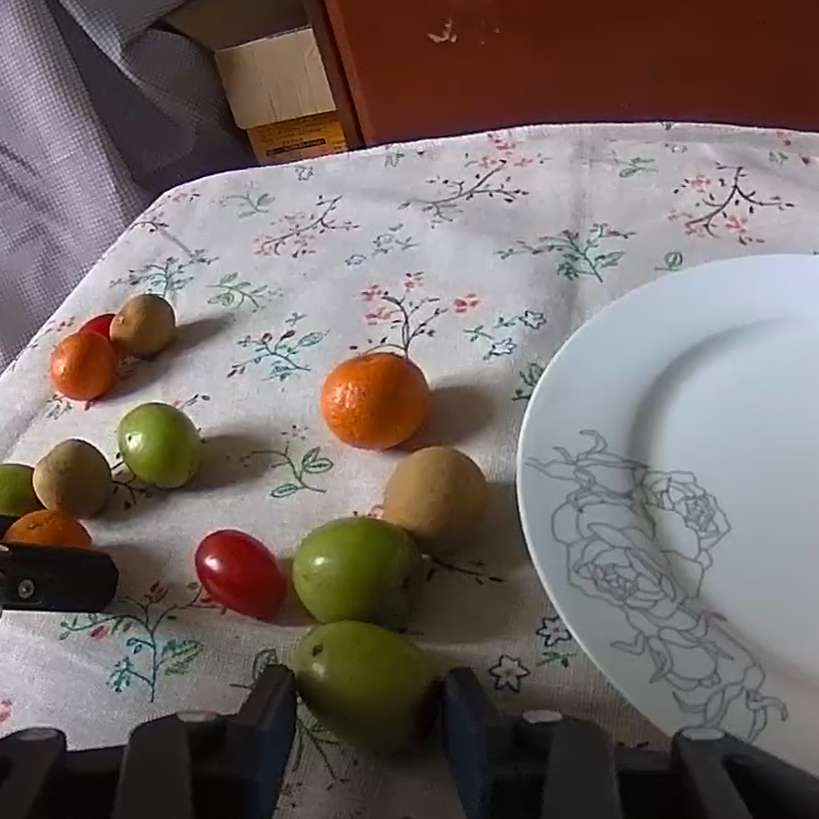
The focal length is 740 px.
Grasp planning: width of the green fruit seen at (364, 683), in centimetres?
2.8 centimetres
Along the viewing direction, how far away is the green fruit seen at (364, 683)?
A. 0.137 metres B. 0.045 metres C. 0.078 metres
A
